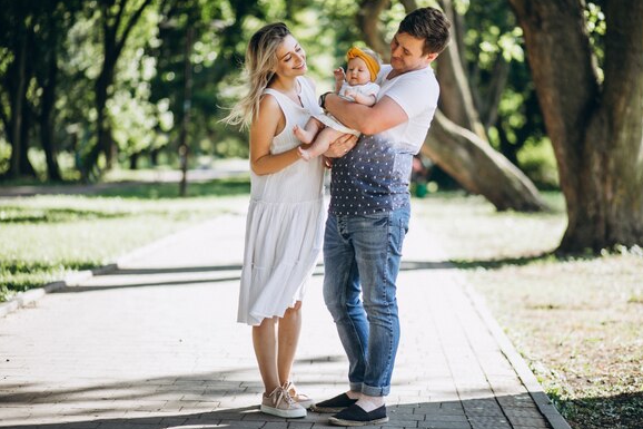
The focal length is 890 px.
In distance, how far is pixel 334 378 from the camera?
6076 mm

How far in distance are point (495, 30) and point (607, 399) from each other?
1007 inches

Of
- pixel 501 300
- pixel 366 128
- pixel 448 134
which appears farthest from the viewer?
pixel 448 134

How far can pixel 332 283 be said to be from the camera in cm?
506

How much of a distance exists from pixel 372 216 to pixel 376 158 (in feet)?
1.03

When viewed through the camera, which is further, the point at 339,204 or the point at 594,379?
the point at 594,379

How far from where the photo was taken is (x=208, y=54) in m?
36.5

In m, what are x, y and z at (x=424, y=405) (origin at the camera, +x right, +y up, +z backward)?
(0.63, -1.16, -5.44)

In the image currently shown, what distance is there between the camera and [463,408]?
211 inches

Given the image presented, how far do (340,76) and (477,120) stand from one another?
19726 mm

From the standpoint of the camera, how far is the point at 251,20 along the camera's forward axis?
36.4 meters

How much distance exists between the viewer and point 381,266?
4.84 m

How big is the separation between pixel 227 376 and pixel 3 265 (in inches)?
210

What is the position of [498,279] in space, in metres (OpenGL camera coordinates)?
(2.23, -0.81, -11.21)

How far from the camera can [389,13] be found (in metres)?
19.3

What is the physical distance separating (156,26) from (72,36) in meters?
3.45

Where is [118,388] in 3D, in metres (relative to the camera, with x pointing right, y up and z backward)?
(-1.29, -1.10, -5.68)

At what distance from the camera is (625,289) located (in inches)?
391

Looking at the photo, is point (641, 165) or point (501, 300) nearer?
point (501, 300)

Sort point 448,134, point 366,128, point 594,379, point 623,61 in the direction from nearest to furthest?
1. point 366,128
2. point 594,379
3. point 623,61
4. point 448,134

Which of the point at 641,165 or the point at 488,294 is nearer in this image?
the point at 488,294

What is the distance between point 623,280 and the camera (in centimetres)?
1050

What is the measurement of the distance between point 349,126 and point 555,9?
8.75 m
